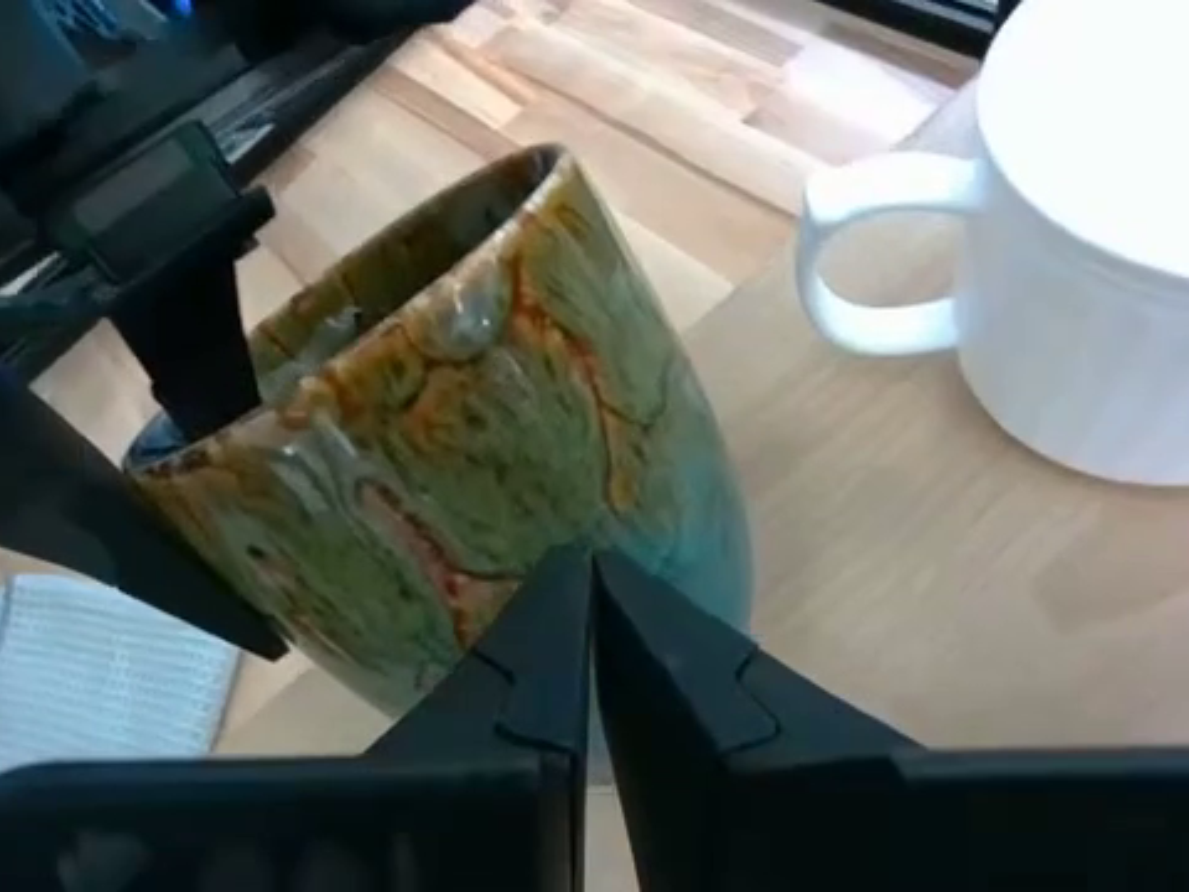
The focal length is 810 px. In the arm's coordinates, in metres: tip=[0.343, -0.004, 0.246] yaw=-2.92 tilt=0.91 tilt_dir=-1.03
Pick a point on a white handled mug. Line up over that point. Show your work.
White handled mug: pixel (1153, 249)
Spot straight below the gripper: (741, 718)
Error right in the image ≈ 0.085 m
Error up in the image ≈ 0.053 m
Image right, in the arm's axes = (cos(yaw), sin(yaw)) = (cos(-2.92), sin(-2.92)) = (-0.976, -0.220)
Image up, in the arm's axes = (-sin(yaw), cos(yaw)) = (0.220, -0.976)
Move = error right * image right + error up * image up = 0.085 * (-0.976, -0.220) + 0.053 * (0.220, -0.976) = (-0.071, -0.070) m
Goal = tip + move = (0.343, -0.004) + (-0.071, -0.070) = (0.272, -0.074) m
Distance to move = sqrt((-0.071)^2 + (-0.070)^2) = 0.100 m
Lined up before the move (within 0.02 m)? 0.100 >= 0.02, so no
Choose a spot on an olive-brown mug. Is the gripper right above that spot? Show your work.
Olive-brown mug: pixel (457, 419)
Spot straight below the gripper: (741, 718)
Error right in the image ≈ -0.010 m
Error up in the image ≈ 0.014 m
Image right, in the arm's axes = (cos(yaw), sin(yaw)) = (cos(-2.92), sin(-2.92)) = (-0.976, -0.220)
Image up, in the arm's axes = (-sin(yaw), cos(yaw)) = (0.220, -0.976)
Move = error right * image right + error up * image up = -0.010 * (-0.976, -0.220) + 0.014 * (0.220, -0.976) = (0.013, -0.011) m
Goal = tip + move = (0.343, -0.004) + (0.013, -0.011) = (0.356, -0.015) m
Distance to move = sqrt(0.013^2 + (-0.011)^2) = 0.017 m
Lined up (within 0.02 m)? 0.017 < 0.02, so yes
